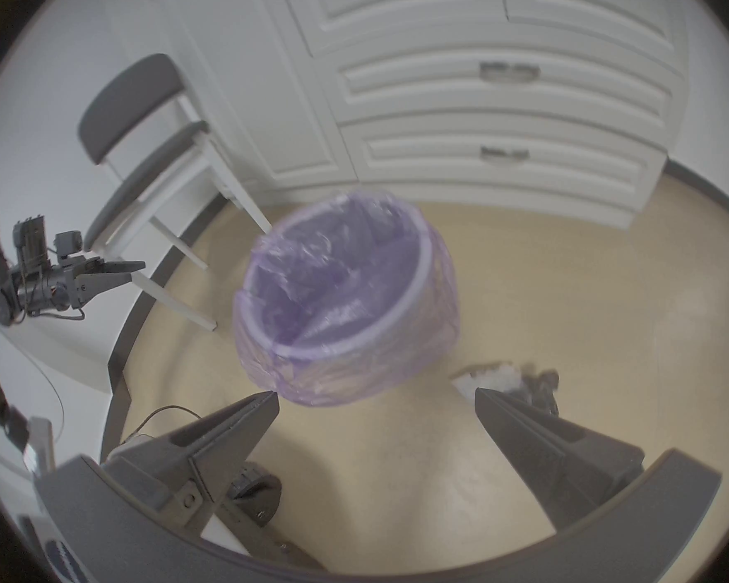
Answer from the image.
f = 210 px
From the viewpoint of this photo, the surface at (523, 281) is 380 mm away.
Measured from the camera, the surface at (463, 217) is 522 mm away.
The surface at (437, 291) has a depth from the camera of 191 mm.
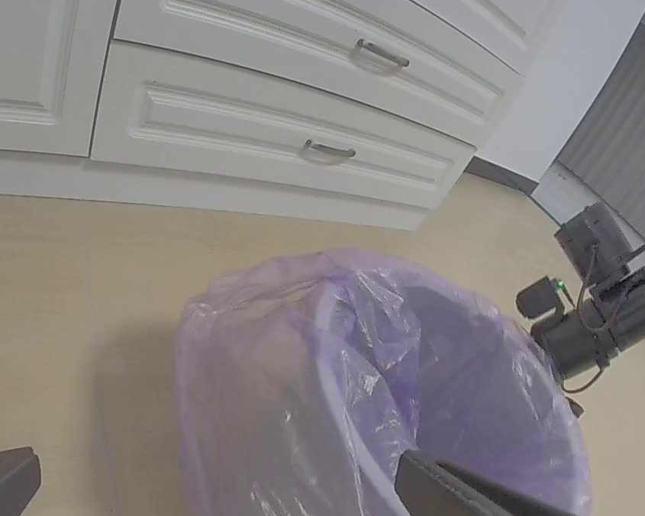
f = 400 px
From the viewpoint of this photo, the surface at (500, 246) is 1338 mm away.
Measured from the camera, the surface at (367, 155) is 764 mm away.
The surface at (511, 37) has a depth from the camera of 719 mm.
